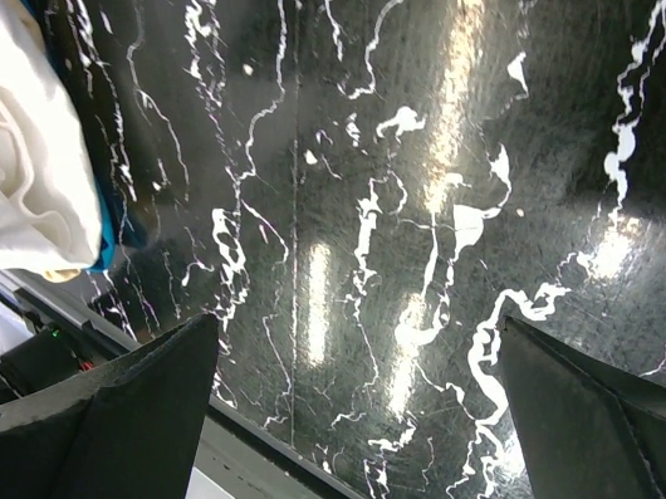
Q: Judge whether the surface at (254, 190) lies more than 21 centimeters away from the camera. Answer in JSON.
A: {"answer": true}
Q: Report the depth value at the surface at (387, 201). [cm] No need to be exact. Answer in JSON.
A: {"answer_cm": 22}
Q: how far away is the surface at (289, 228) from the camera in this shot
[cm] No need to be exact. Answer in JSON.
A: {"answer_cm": 26}
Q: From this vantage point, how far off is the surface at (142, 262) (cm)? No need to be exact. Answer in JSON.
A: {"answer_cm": 39}
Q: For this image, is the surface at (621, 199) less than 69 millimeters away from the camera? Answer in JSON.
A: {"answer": false}
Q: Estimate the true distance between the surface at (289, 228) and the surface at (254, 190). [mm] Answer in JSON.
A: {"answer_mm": 28}
